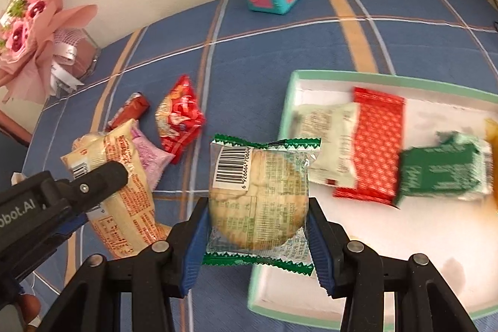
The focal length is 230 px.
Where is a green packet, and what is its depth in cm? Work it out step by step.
Pixel: (257, 183)
Edge pixels: (258, 263), (265, 143)
Size in pixels = √((265 - 258)² + (263 - 143)²) = 120 px
Physical size ≈ 6.2 cm
Distance = focal length × physical size / size in pixels = 230 × 6.2 / 120 = 11.9 cm
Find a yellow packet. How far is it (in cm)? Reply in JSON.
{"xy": [124, 224], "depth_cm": 12.8}
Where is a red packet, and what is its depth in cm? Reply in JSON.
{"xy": [378, 136], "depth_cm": 19.4}
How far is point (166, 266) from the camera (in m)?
0.069
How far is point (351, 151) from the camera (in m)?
0.183
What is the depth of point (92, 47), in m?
0.457
